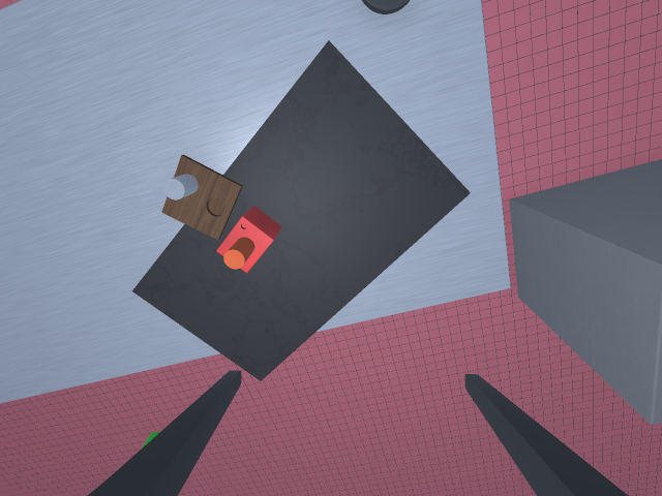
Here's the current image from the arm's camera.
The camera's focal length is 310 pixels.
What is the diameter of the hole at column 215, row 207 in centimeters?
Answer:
3.5 cm
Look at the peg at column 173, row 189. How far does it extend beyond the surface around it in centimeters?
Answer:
5.1 cm
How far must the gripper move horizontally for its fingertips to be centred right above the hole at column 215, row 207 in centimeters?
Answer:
23.5 cm
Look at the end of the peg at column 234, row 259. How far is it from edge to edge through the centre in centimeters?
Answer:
3.2 cm
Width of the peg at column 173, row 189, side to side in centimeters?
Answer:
3.5 cm
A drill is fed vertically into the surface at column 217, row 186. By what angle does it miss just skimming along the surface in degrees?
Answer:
90°
